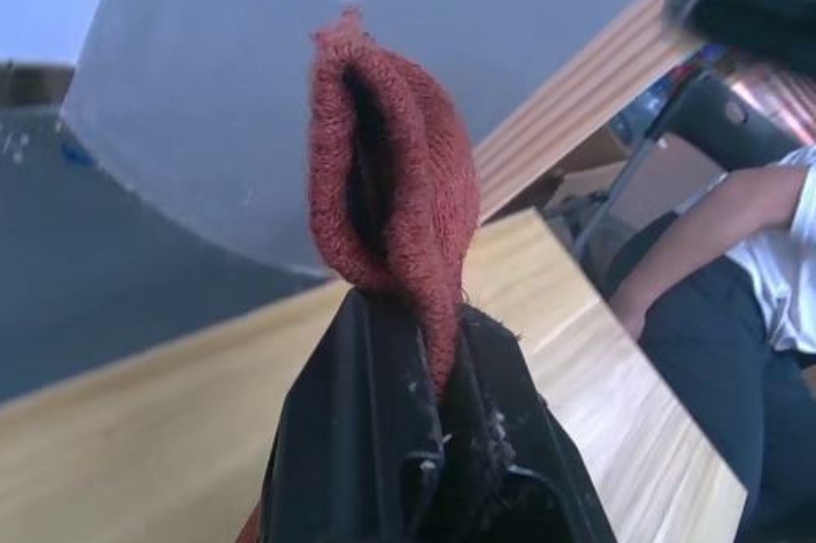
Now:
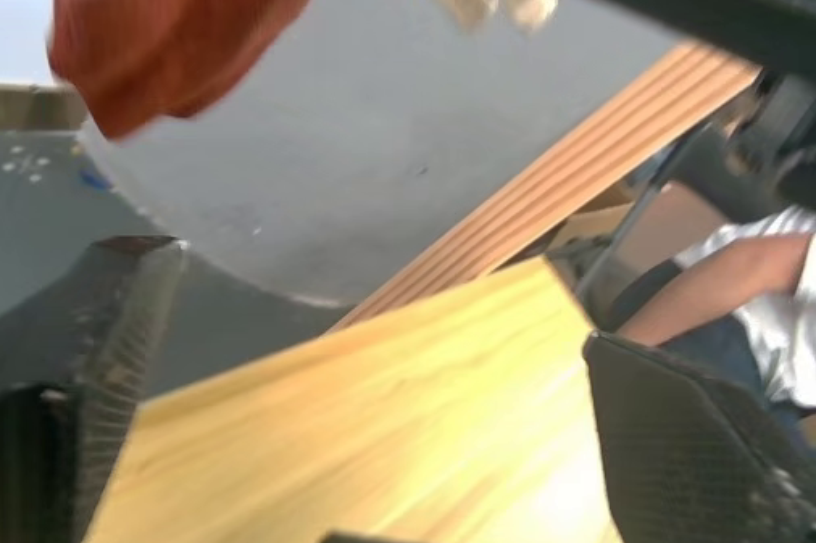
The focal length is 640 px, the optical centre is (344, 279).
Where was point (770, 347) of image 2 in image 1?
[773, 296]
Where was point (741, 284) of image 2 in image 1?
[742, 233]
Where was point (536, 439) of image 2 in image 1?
hidden
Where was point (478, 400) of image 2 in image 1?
hidden
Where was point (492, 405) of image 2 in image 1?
hidden
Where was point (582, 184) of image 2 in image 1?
[574, 125]
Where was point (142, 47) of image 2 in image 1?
moved
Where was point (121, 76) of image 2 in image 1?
moved
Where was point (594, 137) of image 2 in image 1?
[584, 74]
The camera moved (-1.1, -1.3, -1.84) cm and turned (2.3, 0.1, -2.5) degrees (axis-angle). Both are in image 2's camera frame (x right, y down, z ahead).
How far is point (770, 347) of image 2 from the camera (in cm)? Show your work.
In image 1: (773, 296)
Lens distortion: too large to triangulate
Estimated depth ≈ 104.8 cm
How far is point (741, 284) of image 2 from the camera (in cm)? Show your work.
In image 1: (742, 233)
Lens distortion: too large to triangulate
Estimated depth ≈ 101.4 cm
